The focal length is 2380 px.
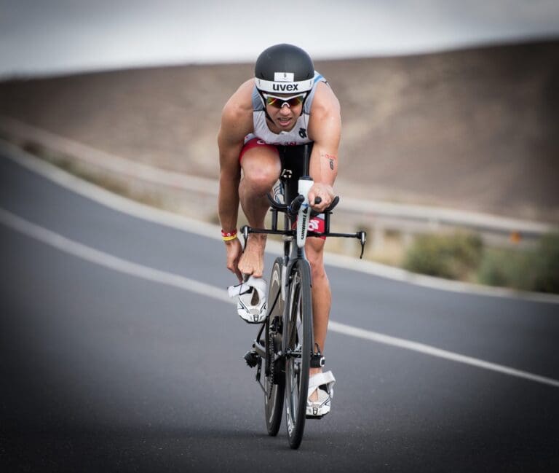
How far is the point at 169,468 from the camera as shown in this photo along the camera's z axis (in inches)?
492

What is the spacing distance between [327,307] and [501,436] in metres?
1.42

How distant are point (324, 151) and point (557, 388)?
567 centimetres

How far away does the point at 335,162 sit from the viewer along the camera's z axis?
1385cm

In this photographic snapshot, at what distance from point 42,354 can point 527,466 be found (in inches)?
407

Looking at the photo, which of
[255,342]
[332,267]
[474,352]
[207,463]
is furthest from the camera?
[332,267]

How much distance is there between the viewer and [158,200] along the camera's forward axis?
6053 cm

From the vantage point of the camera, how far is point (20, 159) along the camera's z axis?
72000mm

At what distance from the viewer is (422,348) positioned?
24.2m

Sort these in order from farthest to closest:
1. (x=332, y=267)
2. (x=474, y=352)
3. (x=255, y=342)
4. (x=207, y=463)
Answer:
(x=332, y=267) → (x=474, y=352) → (x=255, y=342) → (x=207, y=463)

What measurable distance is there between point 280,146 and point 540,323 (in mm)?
14467

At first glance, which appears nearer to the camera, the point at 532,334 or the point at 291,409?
the point at 291,409

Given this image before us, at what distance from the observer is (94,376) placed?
20141 mm

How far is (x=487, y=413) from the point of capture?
54.2 ft

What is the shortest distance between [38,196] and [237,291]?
43.1 meters

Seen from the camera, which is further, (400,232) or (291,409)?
(400,232)

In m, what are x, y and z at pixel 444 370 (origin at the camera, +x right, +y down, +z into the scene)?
(1.46, 1.19, 21.11)

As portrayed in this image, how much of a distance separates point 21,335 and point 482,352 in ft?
16.2

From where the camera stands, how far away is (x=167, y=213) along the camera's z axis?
55500mm

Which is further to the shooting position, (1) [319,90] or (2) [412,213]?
(2) [412,213]

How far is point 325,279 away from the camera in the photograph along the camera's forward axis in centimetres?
1428

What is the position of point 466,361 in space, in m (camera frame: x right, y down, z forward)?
(1.75, 1.16, 22.23)

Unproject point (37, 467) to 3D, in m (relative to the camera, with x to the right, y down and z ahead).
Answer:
(-1.29, 1.23, 12.71)
